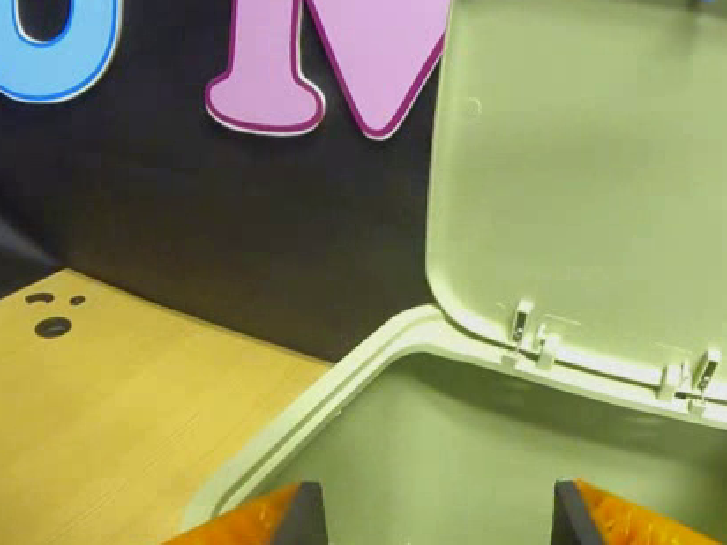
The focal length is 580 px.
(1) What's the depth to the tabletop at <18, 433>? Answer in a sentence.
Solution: The camera sees the tabletop at <18, 433> at a depth of 497 mm.
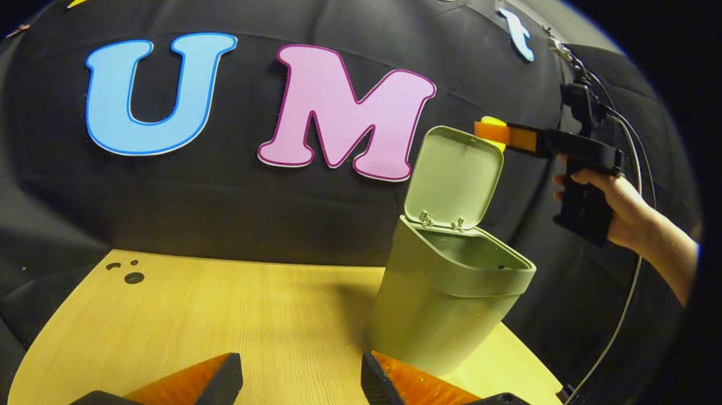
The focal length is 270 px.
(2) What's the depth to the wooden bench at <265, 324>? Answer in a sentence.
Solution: The camera sees the wooden bench at <265, 324> at a depth of 432 mm.
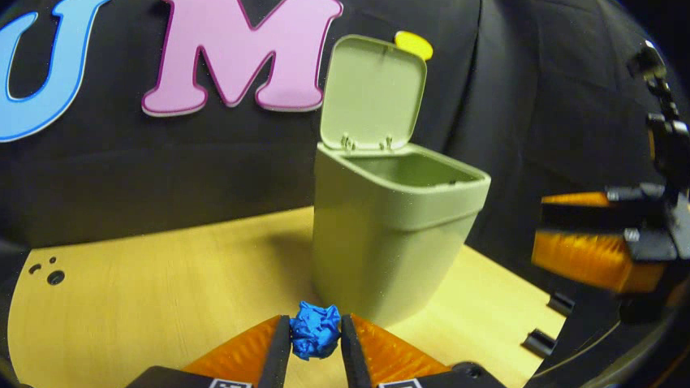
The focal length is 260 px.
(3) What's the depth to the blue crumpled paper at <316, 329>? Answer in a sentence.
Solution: The camera sees the blue crumpled paper at <316, 329> at a depth of 119 mm.
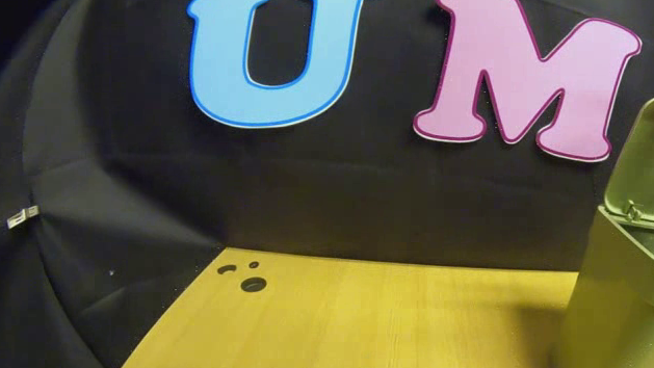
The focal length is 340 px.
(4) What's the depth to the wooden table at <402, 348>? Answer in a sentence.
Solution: The camera sees the wooden table at <402, 348> at a depth of 430 mm.
